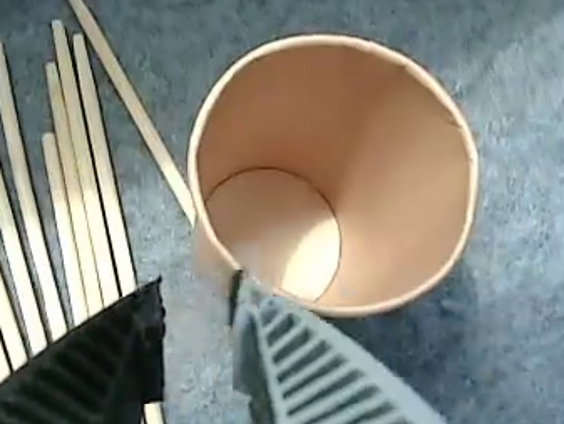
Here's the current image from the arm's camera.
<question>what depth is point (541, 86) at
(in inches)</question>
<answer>12.0 in.</answer>
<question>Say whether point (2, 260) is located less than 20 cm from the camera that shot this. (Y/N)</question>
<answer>N.</answer>
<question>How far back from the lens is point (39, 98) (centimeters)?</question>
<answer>28.3 cm.</answer>
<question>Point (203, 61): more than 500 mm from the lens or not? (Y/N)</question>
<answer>N.</answer>
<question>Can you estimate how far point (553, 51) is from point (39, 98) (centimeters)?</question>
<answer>20.2 cm.</answer>
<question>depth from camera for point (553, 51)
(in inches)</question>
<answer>12.2 in.</answer>
